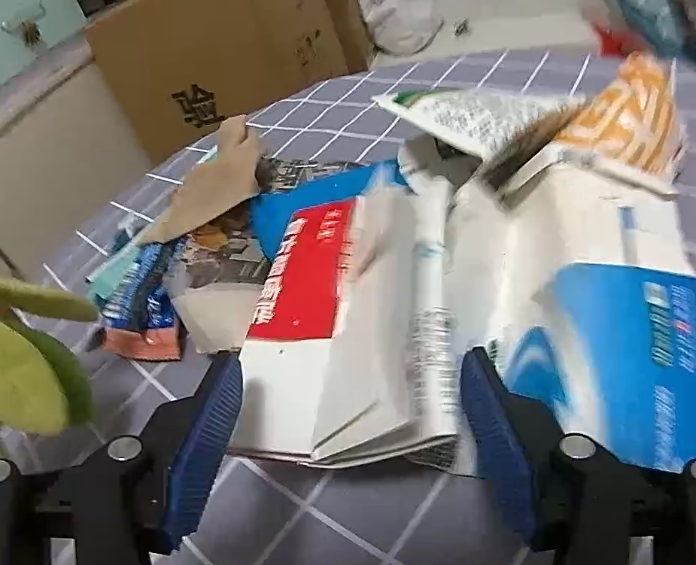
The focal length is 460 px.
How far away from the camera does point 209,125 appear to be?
0.945m

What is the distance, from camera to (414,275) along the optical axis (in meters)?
0.145

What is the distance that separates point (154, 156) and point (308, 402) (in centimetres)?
108.6

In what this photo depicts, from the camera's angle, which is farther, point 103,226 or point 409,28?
point 409,28

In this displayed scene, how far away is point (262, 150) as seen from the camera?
21.8 cm

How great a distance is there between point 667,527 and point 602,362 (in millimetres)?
51

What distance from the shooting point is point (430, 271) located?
14.4 cm

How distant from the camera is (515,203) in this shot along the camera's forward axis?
6.08 inches

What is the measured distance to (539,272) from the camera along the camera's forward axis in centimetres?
13.0

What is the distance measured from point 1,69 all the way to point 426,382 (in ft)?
3.578

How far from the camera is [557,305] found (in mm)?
118

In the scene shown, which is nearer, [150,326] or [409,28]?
[150,326]

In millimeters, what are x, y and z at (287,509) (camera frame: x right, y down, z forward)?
(-20, 76, 141)

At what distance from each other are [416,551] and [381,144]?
22.7 cm

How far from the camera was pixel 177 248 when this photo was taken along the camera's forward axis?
213 mm

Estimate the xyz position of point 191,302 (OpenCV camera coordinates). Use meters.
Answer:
(-0.063, 0.009, 0.181)

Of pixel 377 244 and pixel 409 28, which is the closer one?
pixel 377 244

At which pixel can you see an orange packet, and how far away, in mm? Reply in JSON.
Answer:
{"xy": [635, 115], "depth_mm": 157}
